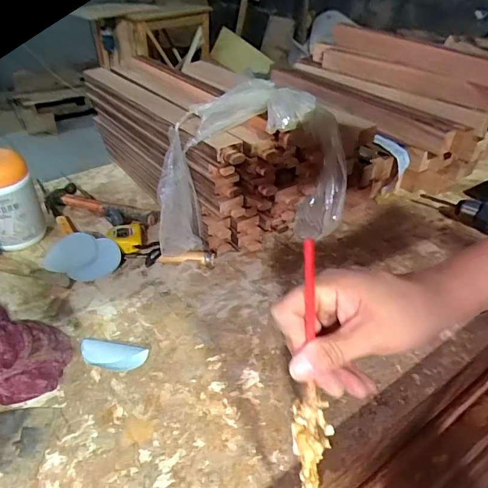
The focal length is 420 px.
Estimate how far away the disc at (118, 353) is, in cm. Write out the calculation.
Edge pixels: (80, 349), (147, 358)
True size: about 9.2 cm
Size in the image = sqrt((147 - 80)^2 + (358 - 349)^2) = 68 px
Depth = focal length * true size / size in the image = 420 * 9.2 / 68 = 56.8 cm
